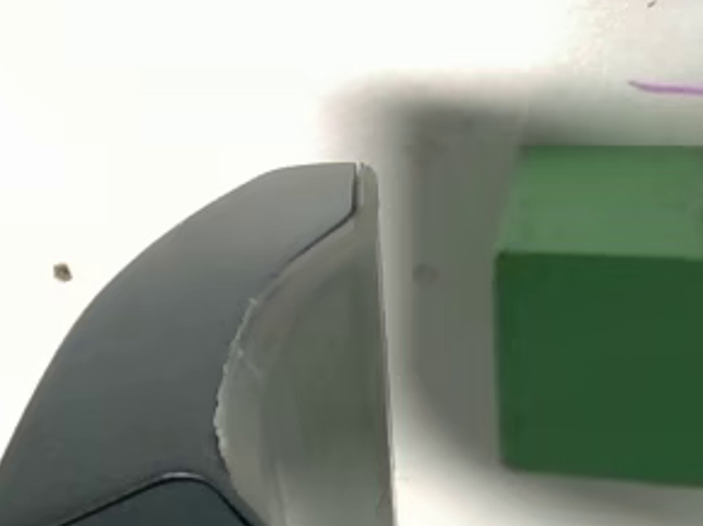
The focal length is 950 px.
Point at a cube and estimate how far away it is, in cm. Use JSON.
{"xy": [643, 313], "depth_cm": 13.7}
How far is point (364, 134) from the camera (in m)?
0.174
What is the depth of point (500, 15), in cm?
15.8
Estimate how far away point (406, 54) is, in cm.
16.5
